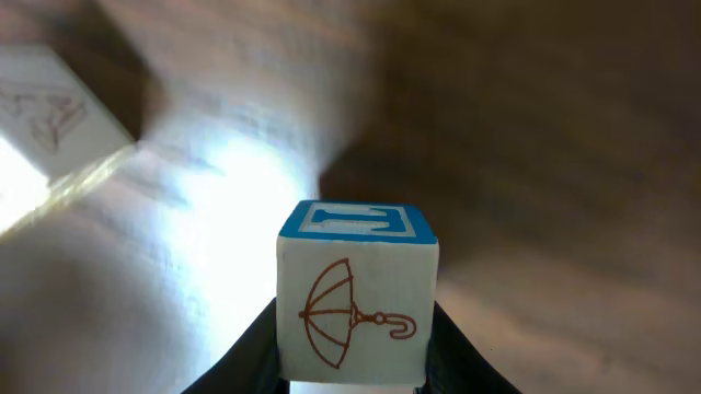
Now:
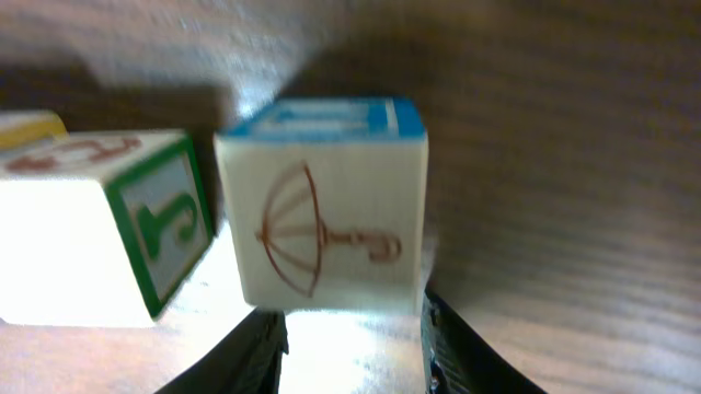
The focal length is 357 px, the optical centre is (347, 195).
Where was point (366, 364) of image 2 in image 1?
out of view
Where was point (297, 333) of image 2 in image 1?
out of view
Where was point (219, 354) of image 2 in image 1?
on the gripper
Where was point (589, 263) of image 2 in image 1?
out of view
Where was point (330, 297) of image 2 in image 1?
moved
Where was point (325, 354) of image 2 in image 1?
out of view
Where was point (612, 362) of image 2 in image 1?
out of view
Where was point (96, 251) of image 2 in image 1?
out of view
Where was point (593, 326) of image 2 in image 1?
out of view
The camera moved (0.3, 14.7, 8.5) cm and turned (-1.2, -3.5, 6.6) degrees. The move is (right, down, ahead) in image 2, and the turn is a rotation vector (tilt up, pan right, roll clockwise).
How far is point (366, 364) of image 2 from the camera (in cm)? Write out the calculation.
In image 1: out of view, so can't triangulate
Depth ~ 10.6 cm
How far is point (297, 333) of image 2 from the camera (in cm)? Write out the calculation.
In image 1: out of view, so can't triangulate
Depth ~ 10.3 cm
